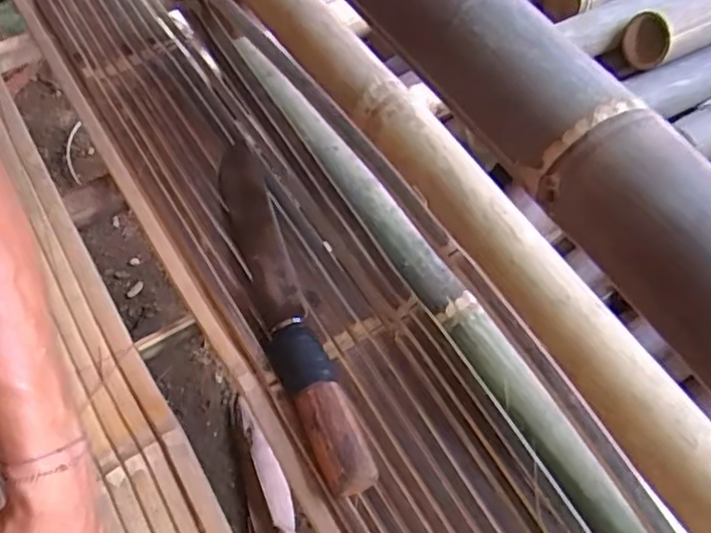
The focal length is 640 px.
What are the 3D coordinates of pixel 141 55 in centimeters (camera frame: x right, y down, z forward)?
(-23.4, -22.5, 69.3)

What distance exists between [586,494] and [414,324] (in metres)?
0.18

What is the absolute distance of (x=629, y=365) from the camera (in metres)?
0.41

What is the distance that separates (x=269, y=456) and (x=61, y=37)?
54.8 centimetres

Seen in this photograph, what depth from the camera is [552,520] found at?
45.3 cm

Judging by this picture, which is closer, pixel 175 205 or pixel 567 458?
pixel 567 458

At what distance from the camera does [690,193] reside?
0.32 m

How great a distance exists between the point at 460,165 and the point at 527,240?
2.96 inches

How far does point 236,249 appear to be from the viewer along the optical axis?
569 millimetres

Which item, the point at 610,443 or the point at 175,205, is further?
the point at 175,205

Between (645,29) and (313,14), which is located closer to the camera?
(313,14)

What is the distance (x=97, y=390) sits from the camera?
0.51 metres

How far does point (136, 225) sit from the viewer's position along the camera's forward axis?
99.8 cm

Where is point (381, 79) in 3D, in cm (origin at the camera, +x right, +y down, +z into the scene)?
(1.7, -14.6, 53.0)

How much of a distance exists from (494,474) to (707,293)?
233mm

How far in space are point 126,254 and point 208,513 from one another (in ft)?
2.04

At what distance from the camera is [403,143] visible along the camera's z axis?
0.49m

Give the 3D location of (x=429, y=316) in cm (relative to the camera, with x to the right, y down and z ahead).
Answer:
(5.5, 4.1, 50.5)

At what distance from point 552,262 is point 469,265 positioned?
0.219 feet

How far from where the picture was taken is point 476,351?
1.757 feet

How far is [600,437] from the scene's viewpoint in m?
0.38

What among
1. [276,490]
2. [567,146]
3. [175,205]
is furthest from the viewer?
[276,490]

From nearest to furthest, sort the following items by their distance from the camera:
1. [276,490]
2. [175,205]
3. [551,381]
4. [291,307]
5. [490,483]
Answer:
[551,381] < [490,483] < [291,307] < [175,205] < [276,490]
